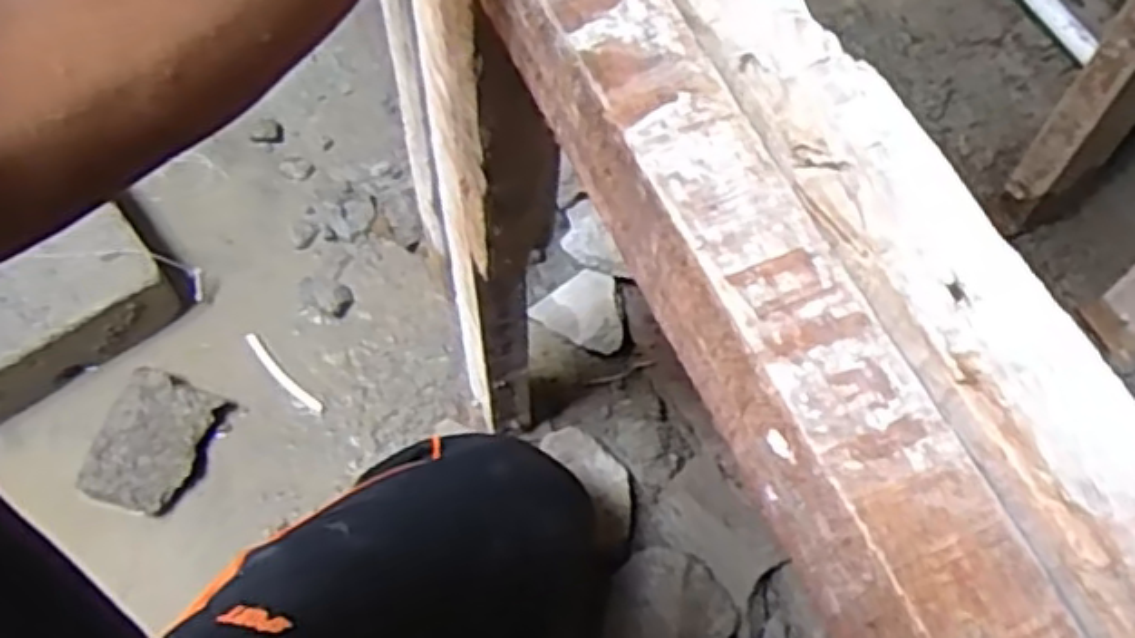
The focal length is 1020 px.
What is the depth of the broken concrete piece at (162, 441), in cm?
92.6
